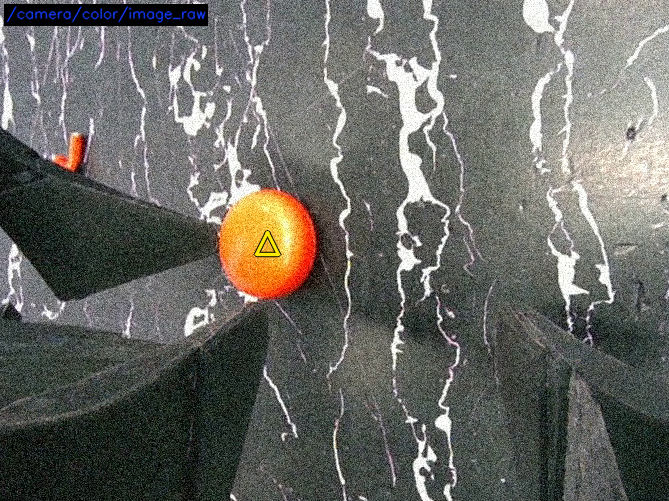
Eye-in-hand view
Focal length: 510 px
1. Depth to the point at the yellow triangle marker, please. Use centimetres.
~22.1 centimetres
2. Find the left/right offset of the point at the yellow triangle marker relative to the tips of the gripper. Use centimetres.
5.2 centimetres to the left
